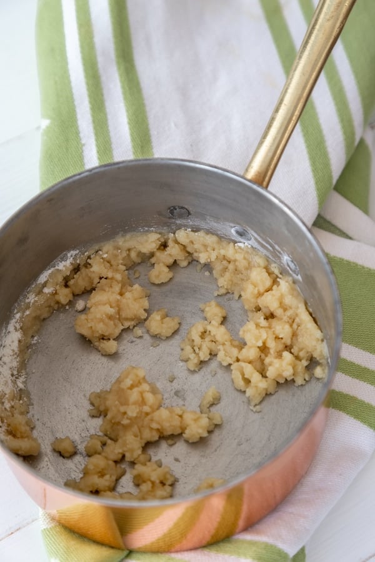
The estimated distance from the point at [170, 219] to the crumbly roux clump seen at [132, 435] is 11.6 cm.
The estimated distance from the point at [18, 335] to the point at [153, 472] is 9.8 cm.
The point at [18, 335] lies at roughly 49.0 cm from the camera.
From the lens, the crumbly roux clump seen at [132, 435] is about 45.9 cm away.
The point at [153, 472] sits 44.9 cm from the camera.
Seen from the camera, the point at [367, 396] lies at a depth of 46.7 cm.
